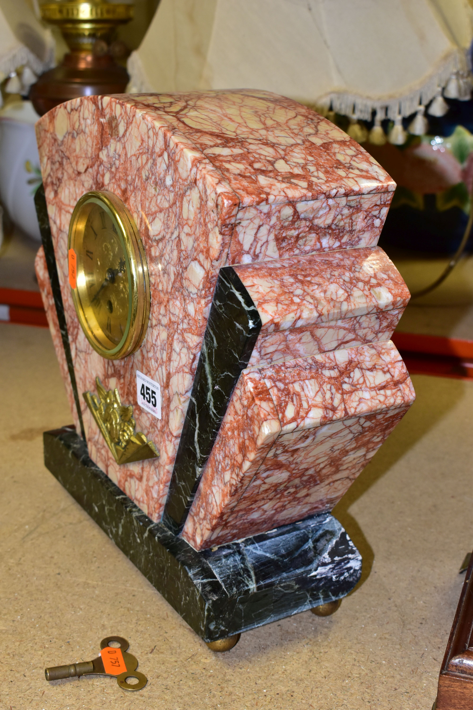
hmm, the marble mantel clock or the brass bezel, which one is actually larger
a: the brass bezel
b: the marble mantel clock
b
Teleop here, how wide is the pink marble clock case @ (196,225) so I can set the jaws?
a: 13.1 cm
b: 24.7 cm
b
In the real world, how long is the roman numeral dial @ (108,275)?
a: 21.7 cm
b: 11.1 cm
b
